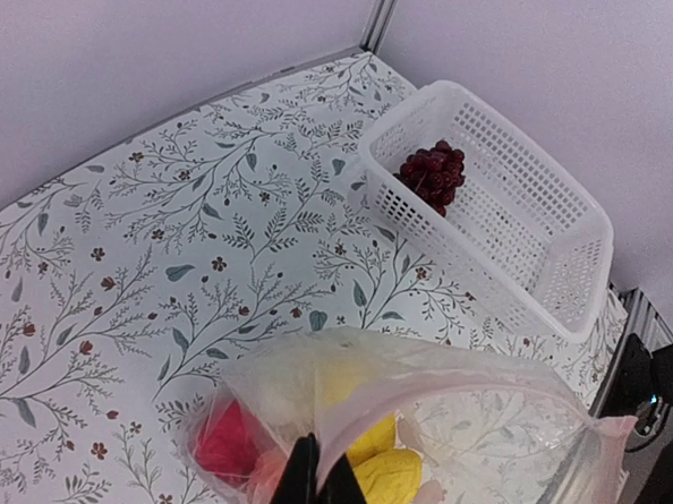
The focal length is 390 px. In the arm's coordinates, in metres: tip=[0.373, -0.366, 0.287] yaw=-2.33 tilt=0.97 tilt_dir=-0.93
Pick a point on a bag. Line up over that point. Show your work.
Bag: at (503, 438)
Where the gripper would land: (255, 449)
Error right in the image ≈ 0.264 m
Error up in the image ≈ -0.003 m
Image right, in the arm's axes = (cos(yaw), sin(yaw)) = (cos(-2.33), sin(-2.33)) = (-0.688, -0.725)
Image up, in the arm's axes = (-sin(yaw), cos(yaw)) = (0.725, -0.688)
Move = error right × image right + error up × image up = 0.264 × (-0.688, -0.725) + (-0.003) × (0.725, -0.688) = (-0.184, -0.189) m
Target = tip + move = (0.373, -0.366) + (-0.184, -0.189) = (0.189, -0.555) m
Distance to move = √((-0.184)² + (-0.189)²) = 0.264 m
Lined up already (within 0.02 m)? 0.264 ≥ 0.02, so no
